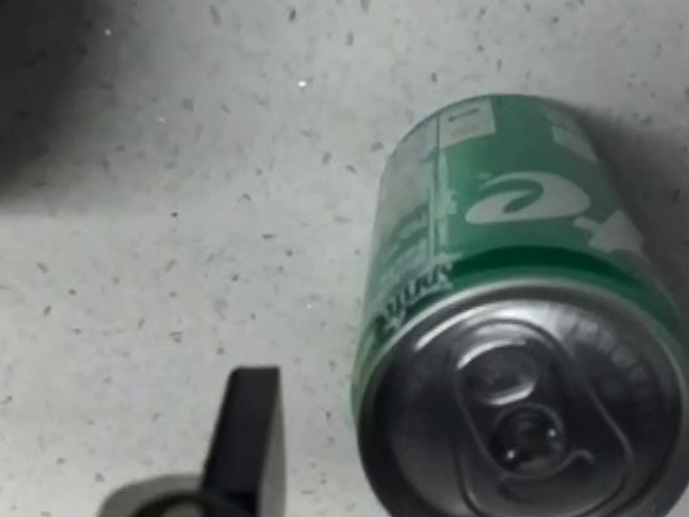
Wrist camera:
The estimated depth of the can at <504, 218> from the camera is 7.0 inches.
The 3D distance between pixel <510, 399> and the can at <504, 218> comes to 1.2 inches.
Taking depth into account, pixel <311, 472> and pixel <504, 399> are 5.6 inches apart.
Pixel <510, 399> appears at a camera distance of 6.5 inches.
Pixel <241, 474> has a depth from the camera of 5.0 inches.
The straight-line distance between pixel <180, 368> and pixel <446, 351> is 5.4 inches.
